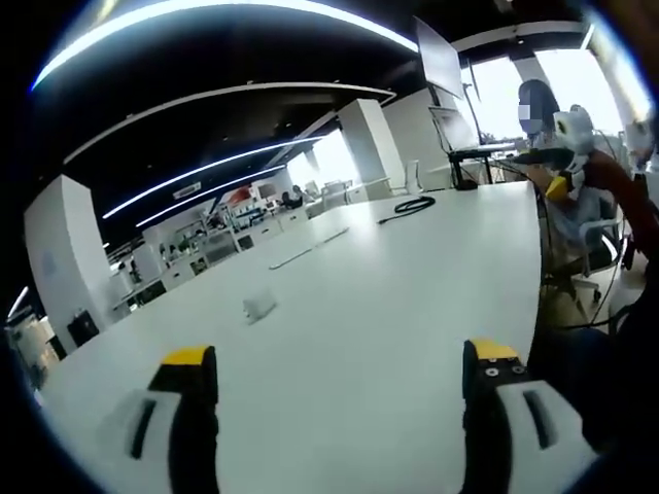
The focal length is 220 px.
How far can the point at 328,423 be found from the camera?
130 millimetres

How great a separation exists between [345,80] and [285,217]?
2825mm

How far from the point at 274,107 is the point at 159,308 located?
153.97 inches

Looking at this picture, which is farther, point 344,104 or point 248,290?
point 344,104

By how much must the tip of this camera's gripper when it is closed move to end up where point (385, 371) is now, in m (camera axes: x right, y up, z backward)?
(0.047, -0.060, -0.043)

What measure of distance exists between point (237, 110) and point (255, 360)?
12.657 feet

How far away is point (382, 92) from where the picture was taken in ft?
12.833

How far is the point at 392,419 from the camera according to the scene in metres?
0.118

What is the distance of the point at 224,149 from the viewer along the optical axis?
13.606 ft

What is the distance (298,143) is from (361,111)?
2367 millimetres

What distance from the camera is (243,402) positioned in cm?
16.7

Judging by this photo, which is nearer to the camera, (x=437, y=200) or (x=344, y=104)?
(x=437, y=200)

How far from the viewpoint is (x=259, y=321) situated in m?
0.330

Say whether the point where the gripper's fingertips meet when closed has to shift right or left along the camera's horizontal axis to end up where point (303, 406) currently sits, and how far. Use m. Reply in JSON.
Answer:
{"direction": "left", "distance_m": 0.026}

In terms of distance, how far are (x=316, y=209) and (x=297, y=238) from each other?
7.628 feet

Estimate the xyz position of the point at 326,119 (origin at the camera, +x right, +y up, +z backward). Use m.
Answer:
(-0.223, 3.249, -4.906)

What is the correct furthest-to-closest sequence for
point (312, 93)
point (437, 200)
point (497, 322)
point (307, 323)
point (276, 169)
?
point (276, 169) → point (312, 93) → point (437, 200) → point (307, 323) → point (497, 322)

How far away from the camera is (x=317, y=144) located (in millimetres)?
5930

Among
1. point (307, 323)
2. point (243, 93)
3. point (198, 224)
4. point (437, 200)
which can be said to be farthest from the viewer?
point (198, 224)

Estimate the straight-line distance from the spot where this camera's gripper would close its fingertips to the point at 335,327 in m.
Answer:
0.142

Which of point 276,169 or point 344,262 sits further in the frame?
point 276,169

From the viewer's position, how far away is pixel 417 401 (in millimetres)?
124

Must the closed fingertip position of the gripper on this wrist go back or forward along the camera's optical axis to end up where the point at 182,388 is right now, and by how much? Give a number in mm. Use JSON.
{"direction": "back", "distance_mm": 68}

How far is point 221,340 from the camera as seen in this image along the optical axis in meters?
0.303

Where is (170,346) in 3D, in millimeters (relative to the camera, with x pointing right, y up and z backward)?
(-343, -207, -318)

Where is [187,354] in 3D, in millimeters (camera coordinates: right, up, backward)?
(-76, -55, -82)

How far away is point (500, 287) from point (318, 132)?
21.039 ft
